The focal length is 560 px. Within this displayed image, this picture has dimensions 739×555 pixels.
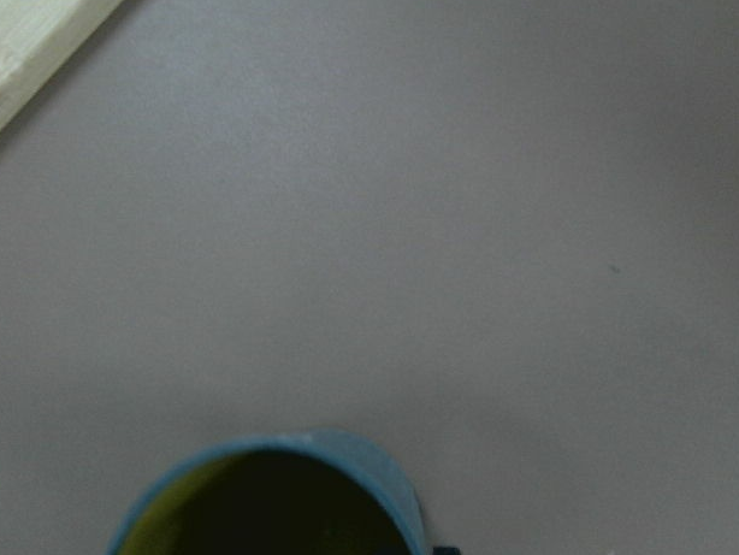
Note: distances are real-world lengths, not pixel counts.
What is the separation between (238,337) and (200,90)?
0.122 m

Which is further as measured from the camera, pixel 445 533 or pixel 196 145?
pixel 196 145

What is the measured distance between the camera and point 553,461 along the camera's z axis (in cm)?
21.9

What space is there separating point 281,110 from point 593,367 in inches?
7.07

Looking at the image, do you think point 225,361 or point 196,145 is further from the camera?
point 196,145

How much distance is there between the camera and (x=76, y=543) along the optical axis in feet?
0.747

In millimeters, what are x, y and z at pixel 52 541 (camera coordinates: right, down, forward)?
(-131, 109, 229)

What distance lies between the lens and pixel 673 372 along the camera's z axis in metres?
0.223

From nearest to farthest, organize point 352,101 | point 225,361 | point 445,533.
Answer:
point 445,533
point 225,361
point 352,101

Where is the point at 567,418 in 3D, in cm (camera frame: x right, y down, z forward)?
(7.9, 5.6, 22.2)

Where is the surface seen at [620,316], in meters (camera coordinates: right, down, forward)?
(0.103, 0.016, 0.229)

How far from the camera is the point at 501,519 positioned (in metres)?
0.216

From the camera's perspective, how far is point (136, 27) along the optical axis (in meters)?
0.278

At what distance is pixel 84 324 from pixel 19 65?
0.415ft

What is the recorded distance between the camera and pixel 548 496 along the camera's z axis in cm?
21.7

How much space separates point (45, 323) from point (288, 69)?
0.530 feet

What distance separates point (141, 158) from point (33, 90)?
67mm

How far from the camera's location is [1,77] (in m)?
0.259

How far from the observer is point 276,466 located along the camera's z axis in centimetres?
22.5

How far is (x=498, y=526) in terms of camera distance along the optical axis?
0.216 meters

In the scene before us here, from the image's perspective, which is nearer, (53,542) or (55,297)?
(53,542)

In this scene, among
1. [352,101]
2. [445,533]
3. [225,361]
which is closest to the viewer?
[445,533]

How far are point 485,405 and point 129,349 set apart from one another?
154mm
